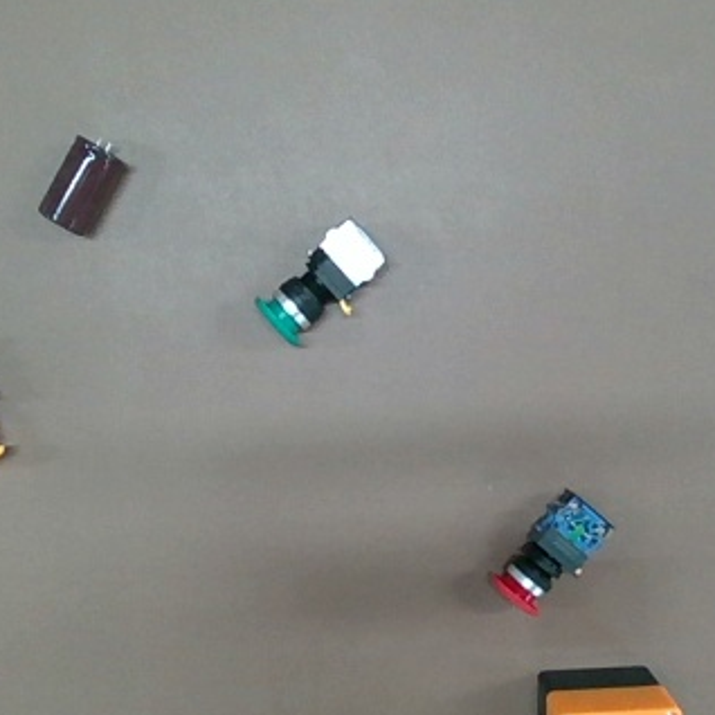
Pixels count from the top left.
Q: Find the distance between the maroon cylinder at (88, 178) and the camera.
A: Maybe 50.3 cm.
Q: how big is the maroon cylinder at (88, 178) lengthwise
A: About 5.3 cm, I think.
